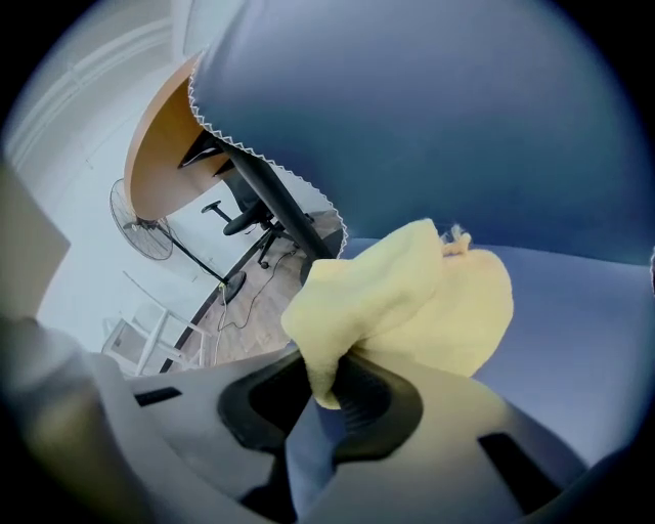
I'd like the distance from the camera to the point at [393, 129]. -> 6.8 cm.
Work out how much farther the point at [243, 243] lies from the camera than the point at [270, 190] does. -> 122.8 cm.
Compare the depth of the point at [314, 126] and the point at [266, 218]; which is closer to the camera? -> The point at [314, 126].
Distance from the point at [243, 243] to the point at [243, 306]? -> 83.6 cm.
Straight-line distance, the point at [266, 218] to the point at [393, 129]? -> 131.2 cm.
